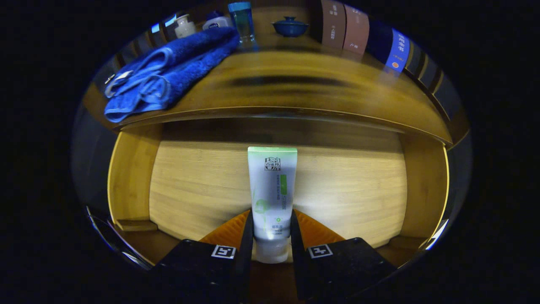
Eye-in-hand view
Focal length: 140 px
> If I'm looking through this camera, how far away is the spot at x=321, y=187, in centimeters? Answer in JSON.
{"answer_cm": 18.6}
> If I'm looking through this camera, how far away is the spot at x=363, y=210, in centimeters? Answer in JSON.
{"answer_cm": 16.8}
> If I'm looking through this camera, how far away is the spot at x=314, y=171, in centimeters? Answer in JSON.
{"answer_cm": 19.4}
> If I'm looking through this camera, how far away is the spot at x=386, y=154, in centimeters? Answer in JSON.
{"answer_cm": 19.2}
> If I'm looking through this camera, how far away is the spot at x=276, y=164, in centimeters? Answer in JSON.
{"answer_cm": 10.8}
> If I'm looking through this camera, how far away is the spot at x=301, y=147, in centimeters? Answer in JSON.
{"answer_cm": 20.7}
